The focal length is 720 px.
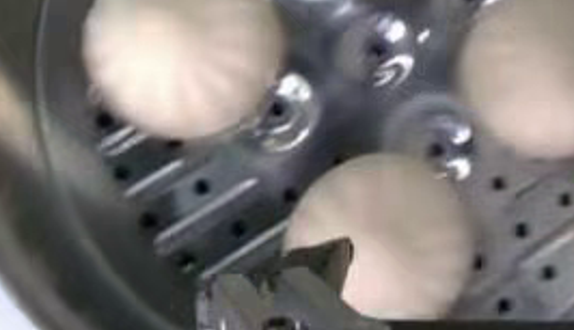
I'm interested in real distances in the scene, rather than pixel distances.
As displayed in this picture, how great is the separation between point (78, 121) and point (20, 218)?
65 millimetres

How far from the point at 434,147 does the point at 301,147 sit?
0.058 metres

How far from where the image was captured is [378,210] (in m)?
0.281

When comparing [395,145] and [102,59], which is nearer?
[102,59]

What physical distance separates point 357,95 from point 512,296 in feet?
0.366

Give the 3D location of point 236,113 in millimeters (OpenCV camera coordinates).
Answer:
(-19, -21, 295)

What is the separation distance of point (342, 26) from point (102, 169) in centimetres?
11.5

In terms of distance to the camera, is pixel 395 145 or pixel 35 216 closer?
pixel 35 216

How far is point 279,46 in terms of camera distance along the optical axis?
29.8 centimetres

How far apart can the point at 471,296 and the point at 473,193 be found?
45 mm

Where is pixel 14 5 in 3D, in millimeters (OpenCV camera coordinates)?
(-102, -62, 300)

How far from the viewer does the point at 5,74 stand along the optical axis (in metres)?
0.296

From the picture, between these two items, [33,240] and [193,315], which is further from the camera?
[193,315]

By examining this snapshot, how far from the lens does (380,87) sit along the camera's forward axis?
315mm

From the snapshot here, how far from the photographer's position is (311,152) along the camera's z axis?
316mm

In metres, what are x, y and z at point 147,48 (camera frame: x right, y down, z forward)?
(-0.049, -0.043, 0.278)

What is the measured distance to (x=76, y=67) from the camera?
32.3 centimetres

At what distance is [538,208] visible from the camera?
30.8 centimetres

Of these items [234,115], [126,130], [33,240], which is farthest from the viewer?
[126,130]

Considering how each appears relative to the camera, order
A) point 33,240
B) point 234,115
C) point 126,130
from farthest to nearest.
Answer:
point 126,130 > point 234,115 > point 33,240

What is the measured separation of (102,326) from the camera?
0.865ft

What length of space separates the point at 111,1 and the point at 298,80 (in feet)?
0.265

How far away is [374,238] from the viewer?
0.280m
